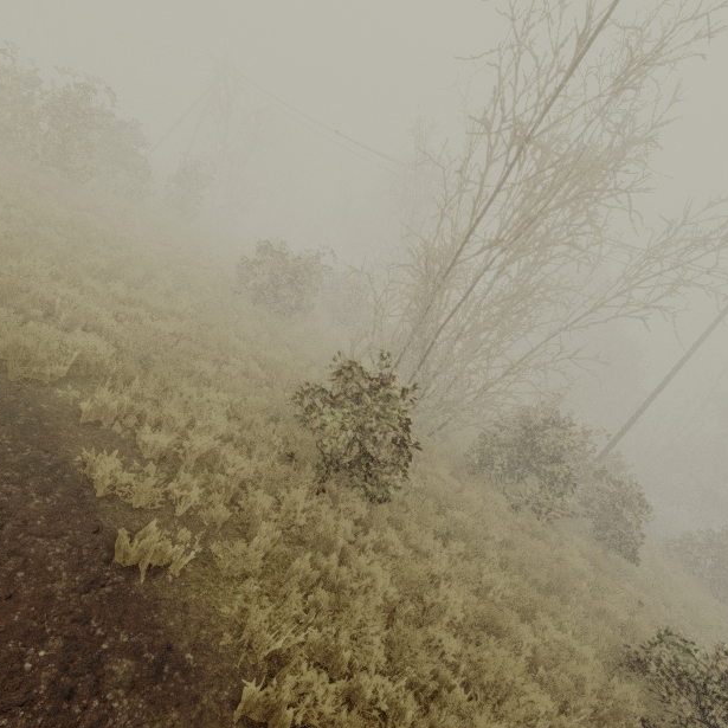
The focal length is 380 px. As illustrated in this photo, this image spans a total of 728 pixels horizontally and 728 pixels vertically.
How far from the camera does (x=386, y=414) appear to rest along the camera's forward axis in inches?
247

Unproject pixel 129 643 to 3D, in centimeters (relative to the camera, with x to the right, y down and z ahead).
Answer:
(-205, 244, 332)

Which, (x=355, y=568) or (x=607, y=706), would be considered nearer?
(x=355, y=568)

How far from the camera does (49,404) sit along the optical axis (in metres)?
5.12

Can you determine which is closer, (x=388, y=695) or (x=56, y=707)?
(x=56, y=707)

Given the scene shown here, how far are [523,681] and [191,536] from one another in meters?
5.09

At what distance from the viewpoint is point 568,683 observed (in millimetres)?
5546

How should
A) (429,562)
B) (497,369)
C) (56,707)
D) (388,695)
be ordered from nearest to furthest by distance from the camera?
(56,707)
(388,695)
(429,562)
(497,369)

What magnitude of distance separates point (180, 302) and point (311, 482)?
24.7ft

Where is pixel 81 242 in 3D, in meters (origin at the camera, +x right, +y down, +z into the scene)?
(-7.55, -3.26, 10.01)

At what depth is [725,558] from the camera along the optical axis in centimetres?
1760

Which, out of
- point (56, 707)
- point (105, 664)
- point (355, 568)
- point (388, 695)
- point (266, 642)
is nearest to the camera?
point (56, 707)

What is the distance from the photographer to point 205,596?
4073 millimetres

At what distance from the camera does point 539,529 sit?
35.1 ft

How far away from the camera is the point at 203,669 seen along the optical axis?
11.4 feet

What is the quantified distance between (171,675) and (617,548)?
48.5ft

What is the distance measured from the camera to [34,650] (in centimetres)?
293

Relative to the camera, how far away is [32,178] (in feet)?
40.5

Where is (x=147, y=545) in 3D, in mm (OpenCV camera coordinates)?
(-2233, 1864, 3906)

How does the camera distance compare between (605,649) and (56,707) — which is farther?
(605,649)

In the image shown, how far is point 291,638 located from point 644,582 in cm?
1342
